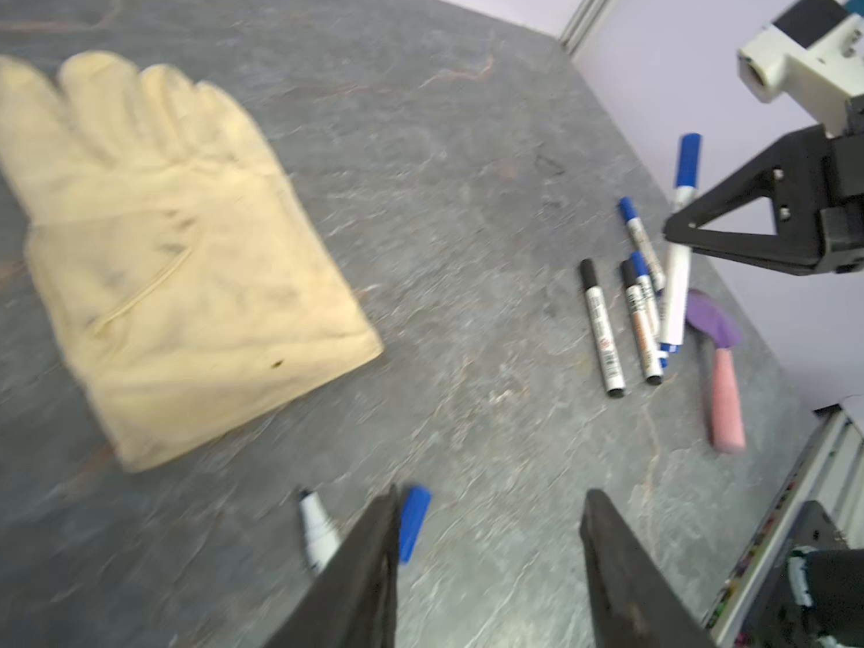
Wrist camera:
Suppose a sheet of paper hides the photo's right half. Would most of the blue cap near (685, 167) be hidden? Answer: Yes
A card covers exactly one half of the image, right or left. Which half must it be if the blue cap near (685, 167) is hidden? Answer: Right
